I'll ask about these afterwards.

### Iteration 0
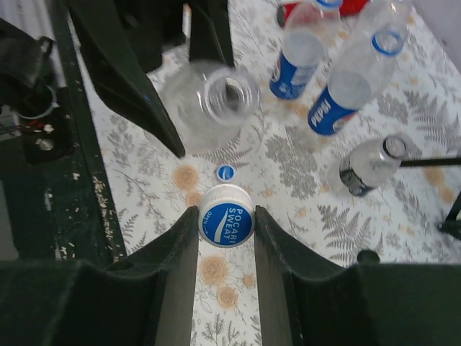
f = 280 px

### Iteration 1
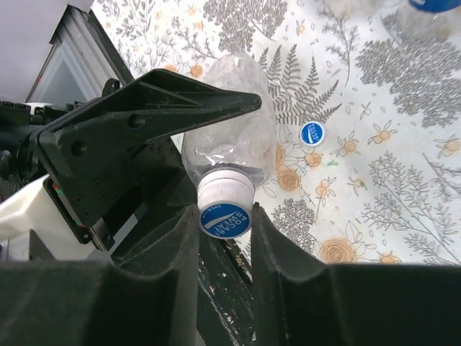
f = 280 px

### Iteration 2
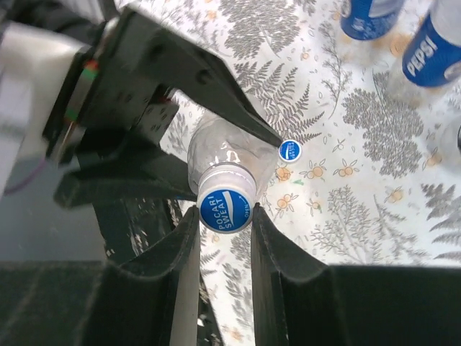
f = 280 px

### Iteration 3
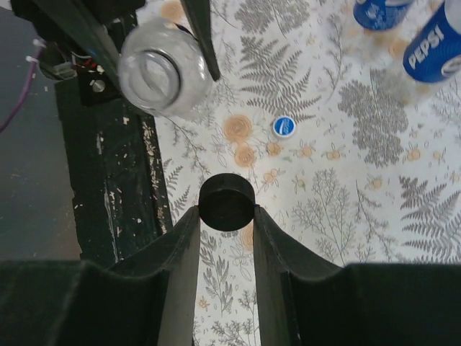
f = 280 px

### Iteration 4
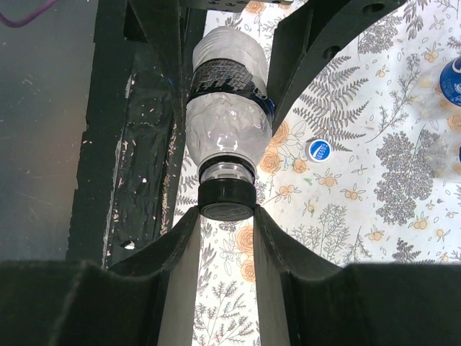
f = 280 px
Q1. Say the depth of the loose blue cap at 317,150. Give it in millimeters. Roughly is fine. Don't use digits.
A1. Three hundred fifty-six millimetres.

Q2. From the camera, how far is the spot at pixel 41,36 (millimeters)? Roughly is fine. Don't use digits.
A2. Three hundred ninety-two millimetres.

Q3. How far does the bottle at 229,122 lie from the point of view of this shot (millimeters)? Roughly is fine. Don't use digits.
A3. One hundred fifty-two millimetres.

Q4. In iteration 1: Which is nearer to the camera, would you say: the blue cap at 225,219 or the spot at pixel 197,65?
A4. The blue cap at 225,219.

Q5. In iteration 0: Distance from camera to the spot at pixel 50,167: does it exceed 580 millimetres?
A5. Nope.

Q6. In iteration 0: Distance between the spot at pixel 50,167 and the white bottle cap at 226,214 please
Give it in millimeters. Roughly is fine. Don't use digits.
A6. Four hundred seven millimetres.

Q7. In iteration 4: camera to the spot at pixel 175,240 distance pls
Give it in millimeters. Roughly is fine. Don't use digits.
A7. Ninety-six millimetres.

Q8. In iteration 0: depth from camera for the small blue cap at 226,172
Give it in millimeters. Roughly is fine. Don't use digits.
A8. Four hundred thirty-nine millimetres.

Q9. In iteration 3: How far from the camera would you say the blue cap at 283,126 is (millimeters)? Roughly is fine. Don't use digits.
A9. Three hundred sixty-three millimetres.

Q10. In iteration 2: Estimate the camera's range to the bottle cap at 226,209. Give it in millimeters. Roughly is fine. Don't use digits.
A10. One hundred forty millimetres.

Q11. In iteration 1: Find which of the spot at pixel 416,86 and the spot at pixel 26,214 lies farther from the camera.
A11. The spot at pixel 416,86.

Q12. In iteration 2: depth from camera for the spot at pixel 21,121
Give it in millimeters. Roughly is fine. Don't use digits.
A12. Eighty-five millimetres.

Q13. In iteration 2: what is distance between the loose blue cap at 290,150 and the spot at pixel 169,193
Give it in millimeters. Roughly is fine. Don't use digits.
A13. Two hundred nine millimetres.

